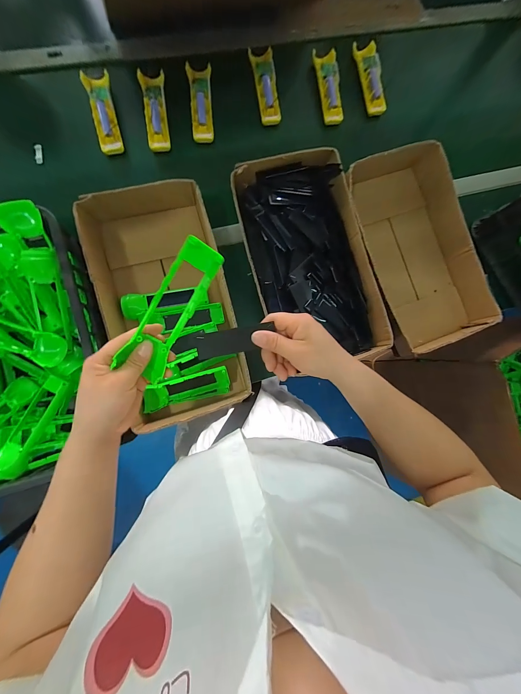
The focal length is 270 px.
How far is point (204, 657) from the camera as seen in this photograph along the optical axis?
0.152 meters

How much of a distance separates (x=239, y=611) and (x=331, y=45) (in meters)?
1.040

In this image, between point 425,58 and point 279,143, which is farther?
point 425,58

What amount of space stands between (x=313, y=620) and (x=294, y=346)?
21.5cm

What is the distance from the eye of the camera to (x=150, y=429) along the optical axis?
17.51 inches

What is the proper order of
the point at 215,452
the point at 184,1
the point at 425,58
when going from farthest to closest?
the point at 425,58 > the point at 184,1 > the point at 215,452

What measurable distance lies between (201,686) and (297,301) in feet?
1.566

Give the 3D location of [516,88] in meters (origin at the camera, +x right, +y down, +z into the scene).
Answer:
(0.788, -0.795, 0.821)

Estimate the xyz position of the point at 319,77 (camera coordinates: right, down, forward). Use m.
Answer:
(0.141, -0.641, 0.635)

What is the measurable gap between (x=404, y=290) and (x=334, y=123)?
43.5cm

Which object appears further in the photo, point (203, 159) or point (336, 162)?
point (203, 159)

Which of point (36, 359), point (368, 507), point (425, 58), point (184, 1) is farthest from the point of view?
point (425, 58)

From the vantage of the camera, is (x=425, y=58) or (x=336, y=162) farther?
(x=425, y=58)

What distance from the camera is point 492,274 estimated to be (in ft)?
2.091

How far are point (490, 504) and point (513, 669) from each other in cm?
11.3

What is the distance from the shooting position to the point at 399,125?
1.004 m

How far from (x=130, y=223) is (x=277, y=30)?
0.581 meters

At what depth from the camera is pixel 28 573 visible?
0.831 ft

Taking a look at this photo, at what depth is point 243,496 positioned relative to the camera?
0.231 metres

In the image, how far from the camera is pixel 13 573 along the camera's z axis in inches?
10.01

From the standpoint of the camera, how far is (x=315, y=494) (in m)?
0.224

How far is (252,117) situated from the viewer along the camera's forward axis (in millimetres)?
620

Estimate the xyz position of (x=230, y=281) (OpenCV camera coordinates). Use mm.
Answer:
(-68, -146, 599)
